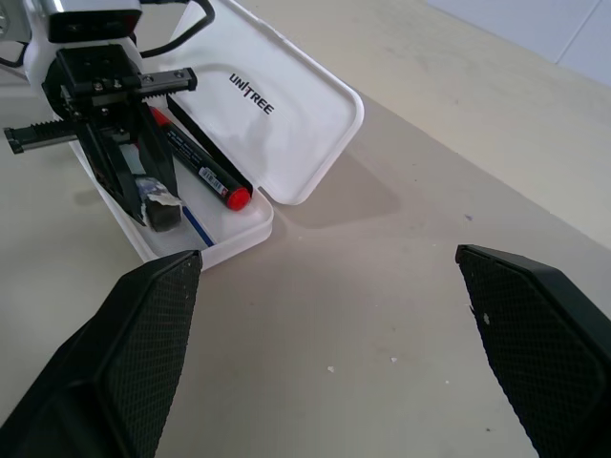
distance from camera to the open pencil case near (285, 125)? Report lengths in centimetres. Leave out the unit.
25.6
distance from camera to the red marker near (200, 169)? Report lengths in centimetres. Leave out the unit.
26.4
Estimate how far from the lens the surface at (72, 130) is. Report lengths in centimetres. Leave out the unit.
21.9
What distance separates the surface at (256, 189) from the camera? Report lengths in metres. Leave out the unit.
0.264
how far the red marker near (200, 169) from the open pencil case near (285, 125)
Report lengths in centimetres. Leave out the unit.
6.7
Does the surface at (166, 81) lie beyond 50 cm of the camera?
no
